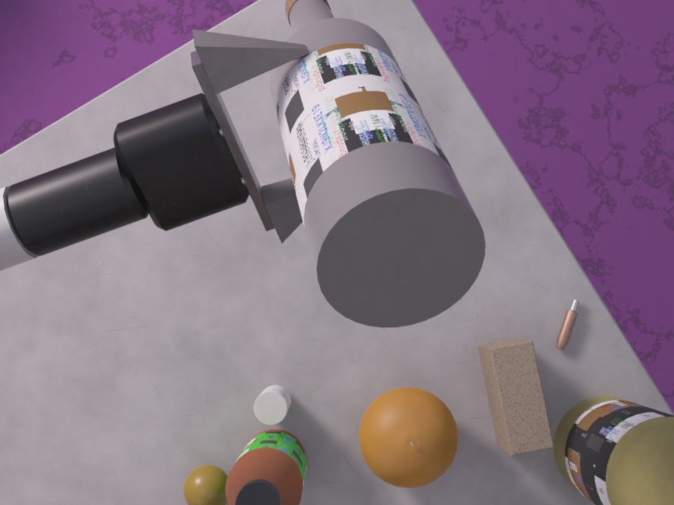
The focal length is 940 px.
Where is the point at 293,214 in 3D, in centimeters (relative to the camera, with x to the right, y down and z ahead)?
(-2.6, -2.3, 55.9)

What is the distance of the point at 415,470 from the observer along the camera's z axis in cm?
73.2

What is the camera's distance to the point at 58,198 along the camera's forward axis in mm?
518

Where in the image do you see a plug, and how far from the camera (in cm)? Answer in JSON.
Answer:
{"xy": [567, 325], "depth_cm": 79.9}

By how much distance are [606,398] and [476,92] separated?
0.744 m

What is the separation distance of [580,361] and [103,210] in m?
0.460

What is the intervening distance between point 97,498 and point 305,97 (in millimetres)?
469

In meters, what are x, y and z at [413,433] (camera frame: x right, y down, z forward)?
(0.059, 0.141, 0.729)

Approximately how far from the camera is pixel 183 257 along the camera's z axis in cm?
81.1

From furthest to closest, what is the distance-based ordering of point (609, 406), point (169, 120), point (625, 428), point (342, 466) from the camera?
point (342, 466) → point (609, 406) → point (625, 428) → point (169, 120)

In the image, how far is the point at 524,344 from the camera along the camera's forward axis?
0.741m

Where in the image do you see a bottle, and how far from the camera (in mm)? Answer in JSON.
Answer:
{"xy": [371, 177], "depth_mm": 401}

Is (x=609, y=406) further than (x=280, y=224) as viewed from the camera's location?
Yes

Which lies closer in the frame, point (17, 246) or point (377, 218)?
point (377, 218)

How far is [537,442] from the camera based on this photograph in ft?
2.415

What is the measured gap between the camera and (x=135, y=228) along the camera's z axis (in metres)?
0.813

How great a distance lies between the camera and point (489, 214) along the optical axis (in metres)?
0.814

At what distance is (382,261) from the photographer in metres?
0.410

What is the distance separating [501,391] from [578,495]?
13.9 centimetres
